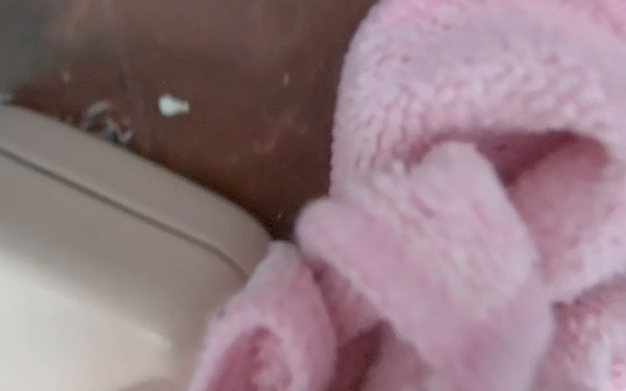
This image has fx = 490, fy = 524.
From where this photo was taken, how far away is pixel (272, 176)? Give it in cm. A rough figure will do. 10 cm.
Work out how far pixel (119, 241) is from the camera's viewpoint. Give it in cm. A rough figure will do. 8 cm.
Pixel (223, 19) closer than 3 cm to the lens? No.
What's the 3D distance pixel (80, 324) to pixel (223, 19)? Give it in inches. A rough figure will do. 2 in.
